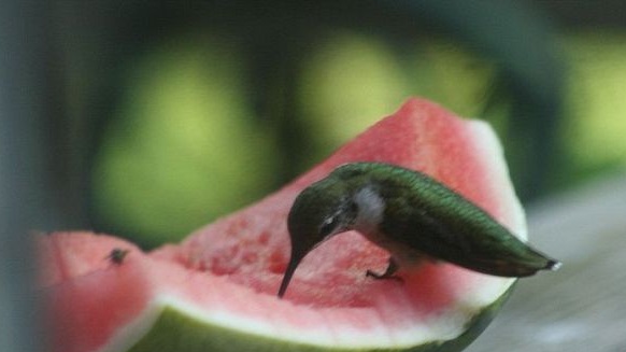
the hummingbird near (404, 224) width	3cm
